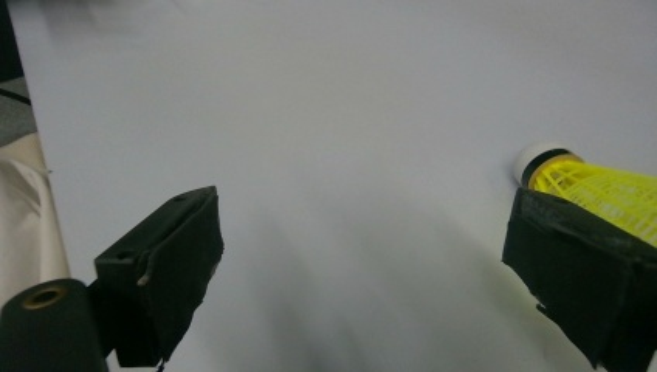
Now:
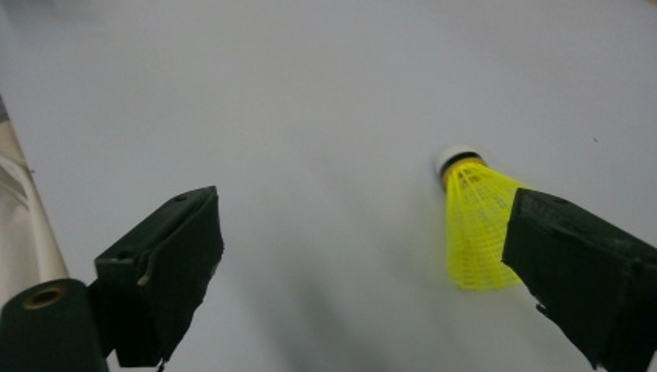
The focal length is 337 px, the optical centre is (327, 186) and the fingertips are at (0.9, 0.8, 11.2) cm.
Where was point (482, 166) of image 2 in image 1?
[580, 163]
